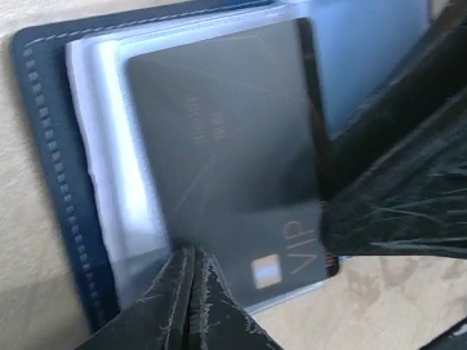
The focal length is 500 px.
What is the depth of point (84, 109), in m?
0.13
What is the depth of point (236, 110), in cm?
14.4
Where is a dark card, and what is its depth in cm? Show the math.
Pixel: (223, 111)
Opposite edges: (209, 40), (269, 297)
Apparent span = sqrt((269 - 209)^2 + (297 - 40)^2) = 264 px
True span: about 8.2 cm
Depth = focal length * true span / apparent span = 500 * 8.2 / 264 = 15.5 cm
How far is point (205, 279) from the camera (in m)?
0.12
